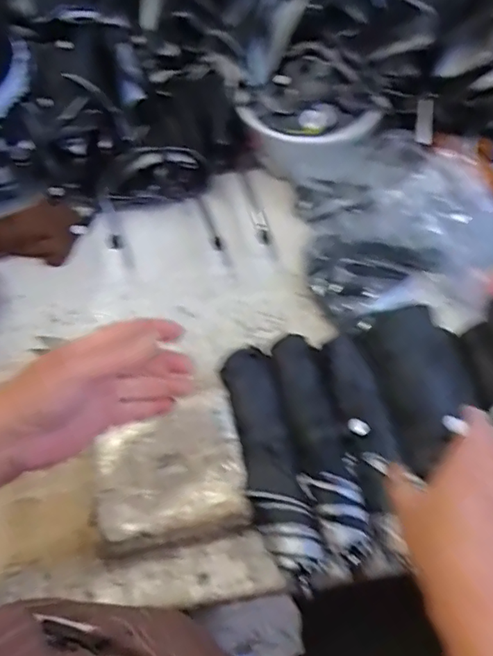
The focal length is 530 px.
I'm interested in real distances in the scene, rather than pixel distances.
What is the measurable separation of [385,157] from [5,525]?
575 millimetres

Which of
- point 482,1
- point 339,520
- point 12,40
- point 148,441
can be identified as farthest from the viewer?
point 12,40

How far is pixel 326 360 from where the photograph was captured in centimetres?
53.0

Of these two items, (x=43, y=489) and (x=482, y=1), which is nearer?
(x=43, y=489)

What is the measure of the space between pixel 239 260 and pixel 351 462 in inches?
11.90

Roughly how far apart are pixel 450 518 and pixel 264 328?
32.9 cm

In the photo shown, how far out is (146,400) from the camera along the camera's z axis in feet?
1.385

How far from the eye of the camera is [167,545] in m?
0.472

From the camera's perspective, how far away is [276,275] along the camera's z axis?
635 mm

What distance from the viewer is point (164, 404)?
42.6cm

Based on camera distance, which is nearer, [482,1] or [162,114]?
[482,1]

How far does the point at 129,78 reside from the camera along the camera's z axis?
66.0 cm

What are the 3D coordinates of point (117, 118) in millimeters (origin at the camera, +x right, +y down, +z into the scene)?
(-162, -262, 658)

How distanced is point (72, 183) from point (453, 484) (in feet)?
2.003

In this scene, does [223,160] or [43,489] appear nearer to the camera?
[43,489]

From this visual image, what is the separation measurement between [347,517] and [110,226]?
18.03 inches

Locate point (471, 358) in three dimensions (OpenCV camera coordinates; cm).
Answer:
(23.0, 3.1, 53.9)

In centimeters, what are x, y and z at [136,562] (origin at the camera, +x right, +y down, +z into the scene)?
(-9.8, 20.9, 47.0)

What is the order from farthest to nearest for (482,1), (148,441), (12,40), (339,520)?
(12,40), (482,1), (148,441), (339,520)

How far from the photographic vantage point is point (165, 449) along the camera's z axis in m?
0.480

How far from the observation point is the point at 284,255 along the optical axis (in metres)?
0.643

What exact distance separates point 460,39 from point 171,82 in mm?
380

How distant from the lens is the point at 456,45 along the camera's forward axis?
2.017 feet
